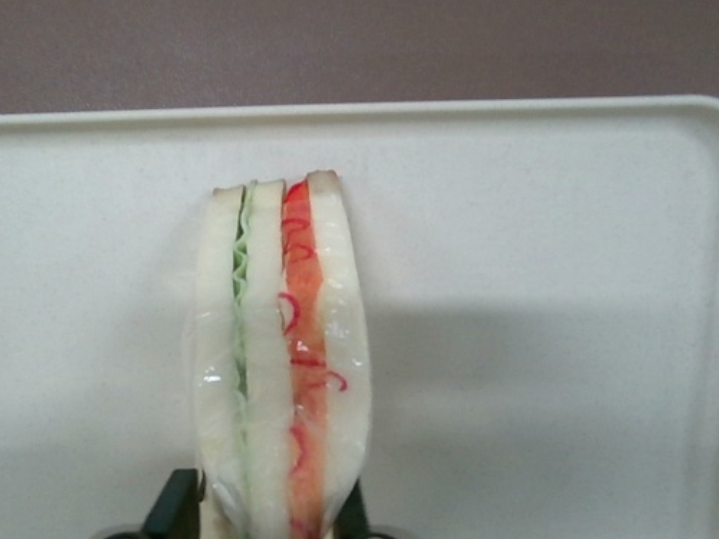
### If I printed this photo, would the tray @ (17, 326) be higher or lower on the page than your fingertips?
Higher

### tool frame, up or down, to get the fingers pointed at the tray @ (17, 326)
Up

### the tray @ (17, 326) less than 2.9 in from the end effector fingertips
No

